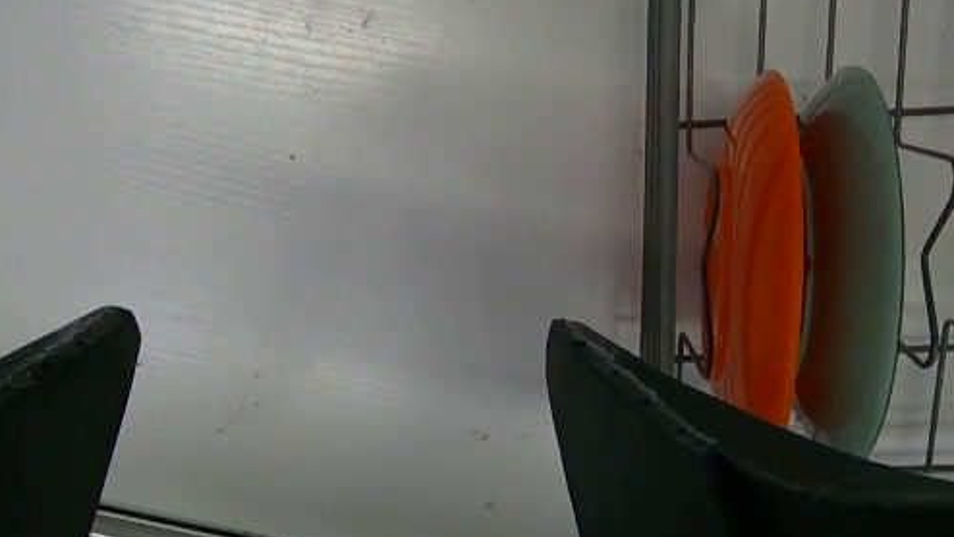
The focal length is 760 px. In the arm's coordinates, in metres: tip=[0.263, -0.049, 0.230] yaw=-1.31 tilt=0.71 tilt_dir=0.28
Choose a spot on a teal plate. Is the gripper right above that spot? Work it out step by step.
Teal plate: at (844, 379)
Spot straight below the gripper: (363, 205)
Gap right in the picture ≈ 0.153 m
Gap up in the picture ≈ -0.038 m
Picture right, in the arm's axes = (cos(yaw), sin(yaw)) = (cos(-1.31), sin(-1.31)) = (0.258, -0.966)
Picture up, in the arm's axes = (-sin(yaw), cos(yaw)) = (0.966, 0.258)
Move = gap right · picture right + gap up · picture up = 0.153 · (0.258, -0.966) + (-0.038) · (0.966, 0.258) = (0.003, -0.158) m
Goal = tip + move = (0.263, -0.049) + (0.003, -0.158) = (0.266, -0.207) m
Distance to move = √(0.003² + (-0.158)²) = 0.158 m
Lined up (within 0.02 m)? 0.158 ≥ 0.02, so no
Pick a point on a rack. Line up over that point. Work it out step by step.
Rack: at (931, 350)
Spot straight below the gripper: (363, 205)
Gap right in the picture ≈ 0.272 m
Gap up in the picture ≈ -0.066 m
Picture right, in the arm's axes = (cos(yaw), sin(yaw)) = (cos(-1.31), sin(-1.31)) = (0.258, -0.966)
Picture up, in the arm's axes = (-sin(yaw), cos(yaw)) = (0.966, 0.258)
Move = gap right · picture right + gap up · picture up = 0.272 · (0.258, -0.966) + (-0.066) · (0.966, 0.258) = (0.006, -0.280) m
Goal = tip + move = (0.263, -0.049) + (0.006, -0.280) = (0.269, -0.329) m
Distance to move = √(0.006² + (-0.280)²) = 0.280 m
Already lined up (within 0.02 m)? 0.280 ≥ 0.02, so no
